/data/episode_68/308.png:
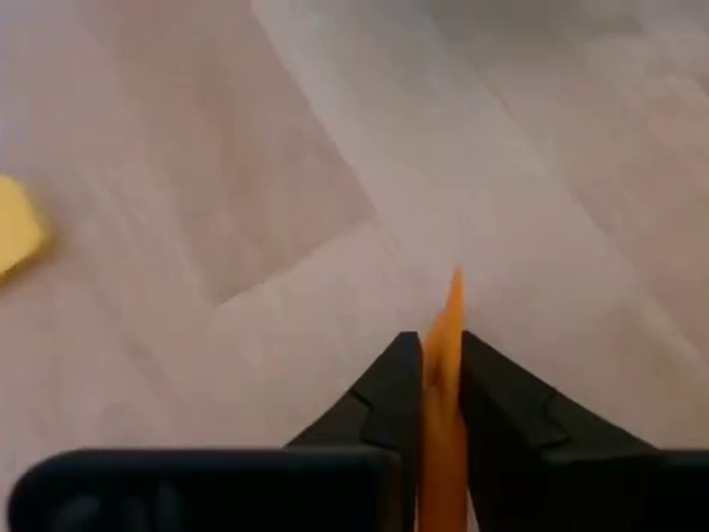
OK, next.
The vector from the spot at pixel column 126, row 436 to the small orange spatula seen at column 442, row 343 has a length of 79 mm.
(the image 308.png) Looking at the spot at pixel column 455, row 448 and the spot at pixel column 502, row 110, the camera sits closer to the spot at pixel column 455, row 448.
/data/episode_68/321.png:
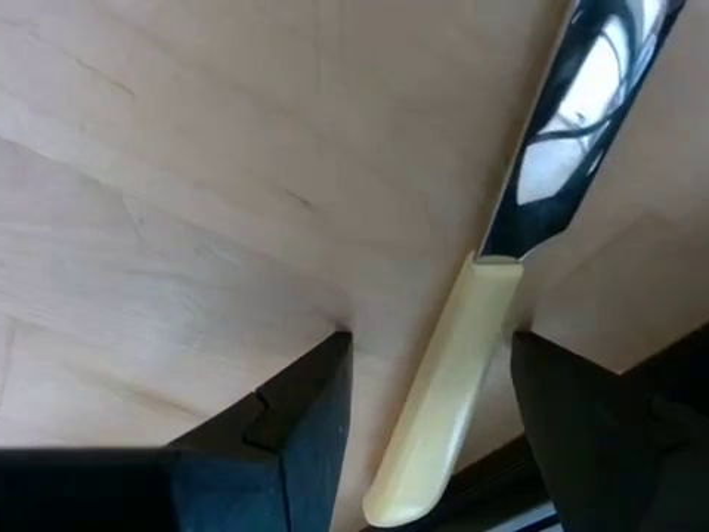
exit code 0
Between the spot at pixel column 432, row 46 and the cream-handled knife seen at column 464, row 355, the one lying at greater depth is the cream-handled knife seen at column 464, row 355.
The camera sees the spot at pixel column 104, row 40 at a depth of 67 mm.
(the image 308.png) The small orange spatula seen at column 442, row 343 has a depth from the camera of 101 mm.
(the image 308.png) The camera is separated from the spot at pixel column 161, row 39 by 151 mm.
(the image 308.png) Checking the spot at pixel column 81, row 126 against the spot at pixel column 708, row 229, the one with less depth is the spot at pixel column 708, row 229.
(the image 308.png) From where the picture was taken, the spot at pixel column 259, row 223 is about 127 mm away.
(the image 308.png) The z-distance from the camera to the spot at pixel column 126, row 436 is 117 mm.
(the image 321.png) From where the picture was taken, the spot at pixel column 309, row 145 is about 77 mm away.
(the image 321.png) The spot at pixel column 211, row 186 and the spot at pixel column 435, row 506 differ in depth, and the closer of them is the spot at pixel column 211, row 186.
